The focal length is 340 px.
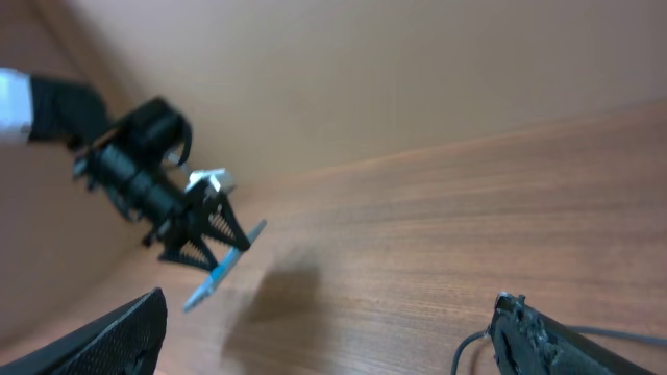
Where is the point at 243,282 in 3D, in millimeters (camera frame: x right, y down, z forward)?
(-131, 145, 508)

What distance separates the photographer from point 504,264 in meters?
0.326

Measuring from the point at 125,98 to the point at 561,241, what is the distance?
1.108 m

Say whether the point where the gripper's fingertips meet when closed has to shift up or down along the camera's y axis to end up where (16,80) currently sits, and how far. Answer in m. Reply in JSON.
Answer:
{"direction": "up", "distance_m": 0.135}

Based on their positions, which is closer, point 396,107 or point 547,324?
point 547,324

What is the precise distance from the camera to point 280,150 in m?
0.841

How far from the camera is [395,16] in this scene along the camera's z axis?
547mm

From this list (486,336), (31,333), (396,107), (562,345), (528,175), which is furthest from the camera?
(31,333)

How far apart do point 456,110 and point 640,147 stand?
0.258 m

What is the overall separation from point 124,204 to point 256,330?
215mm

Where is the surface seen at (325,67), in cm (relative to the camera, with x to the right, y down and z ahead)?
(-0.9, -23.2, 65.7)

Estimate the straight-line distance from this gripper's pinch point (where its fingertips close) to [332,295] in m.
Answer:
0.313

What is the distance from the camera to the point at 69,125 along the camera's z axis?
34.3 cm

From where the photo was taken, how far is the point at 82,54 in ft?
2.927

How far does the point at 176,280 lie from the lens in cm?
61.1

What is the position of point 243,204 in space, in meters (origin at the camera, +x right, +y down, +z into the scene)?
(-0.212, 0.044, 0.825)

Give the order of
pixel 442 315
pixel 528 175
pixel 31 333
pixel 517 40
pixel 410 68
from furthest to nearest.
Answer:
pixel 31 333, pixel 410 68, pixel 517 40, pixel 528 175, pixel 442 315

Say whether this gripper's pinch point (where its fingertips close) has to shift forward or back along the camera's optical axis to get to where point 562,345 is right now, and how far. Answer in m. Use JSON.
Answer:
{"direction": "back", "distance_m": 0.027}

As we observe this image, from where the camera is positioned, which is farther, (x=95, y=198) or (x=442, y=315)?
(x=95, y=198)

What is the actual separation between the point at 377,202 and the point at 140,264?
0.583 m

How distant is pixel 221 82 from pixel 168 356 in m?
0.601

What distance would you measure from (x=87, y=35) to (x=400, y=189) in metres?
0.984

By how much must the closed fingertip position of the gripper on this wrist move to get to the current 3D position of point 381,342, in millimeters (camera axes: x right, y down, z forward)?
(48, 108, 215)

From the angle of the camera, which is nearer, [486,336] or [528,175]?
[486,336]

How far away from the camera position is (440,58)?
551 millimetres

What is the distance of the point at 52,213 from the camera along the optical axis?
78.7 cm

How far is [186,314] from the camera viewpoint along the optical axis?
1.636ft
